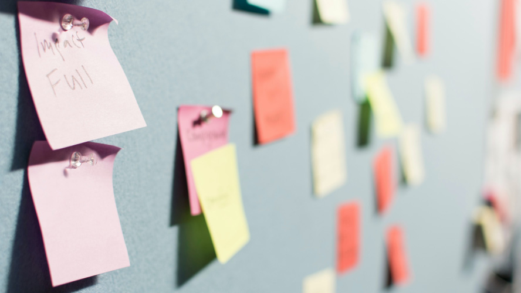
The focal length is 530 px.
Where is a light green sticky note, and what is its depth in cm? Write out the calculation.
Pixel: (221, 200)
Edge pixels: (213, 150), (230, 257)
Size in the image = √((230 - 213)² + (257 - 150)²) = 108 px
Real size ≈ 7.7 cm
Distance = focal length × real size / size in the image = 530 × 7.7 / 108 = 37.8 cm
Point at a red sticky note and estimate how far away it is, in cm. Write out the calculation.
Pixel: (199, 141)
Edge pixels: (191, 214), (204, 106)
Size in the image = √((204 - 191)² + (214 - 106)²) = 109 px
Real size ≈ 7.3 cm
Distance = focal length × real size / size in the image = 530 × 7.3 / 109 = 35.5 cm
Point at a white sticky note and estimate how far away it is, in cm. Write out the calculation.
Pixel: (328, 153)
Edge pixels: (326, 194), (329, 112)
Size in the image = √((329 - 326)² + (194 - 112)²) = 82 px
Real size ≈ 7.7 cm
Distance = focal length × real size / size in the image = 530 × 7.7 / 82 = 49.8 cm
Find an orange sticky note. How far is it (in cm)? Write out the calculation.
Pixel: (271, 95)
Edge pixels: (269, 50), (275, 139)
Size in the image = √((275 - 269)² + (139 - 50)²) = 89 px
Real size ≈ 7.0 cm
Distance = focal length × real size / size in the image = 530 × 7.0 / 89 = 41.7 cm
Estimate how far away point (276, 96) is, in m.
0.42
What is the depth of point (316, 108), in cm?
47.8
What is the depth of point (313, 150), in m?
0.48
